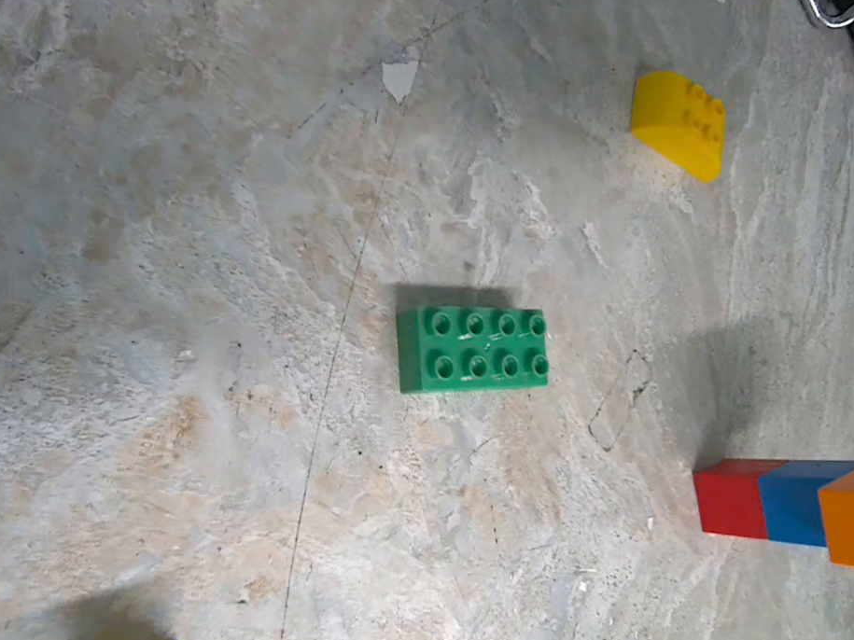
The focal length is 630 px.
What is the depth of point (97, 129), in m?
0.210
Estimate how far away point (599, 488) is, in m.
0.317
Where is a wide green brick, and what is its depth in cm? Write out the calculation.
Position in the image: (462, 348)
Endpoints: (471, 307), (475, 389)
Size in the image = √((475 - 471)² + (389 - 307)²) = 82 px
True size ≈ 3.2 cm
Distance from the camera = focal length × true size / size in the image = 630 × 3.2 / 82 = 24.6 cm
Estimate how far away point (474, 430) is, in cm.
28.0
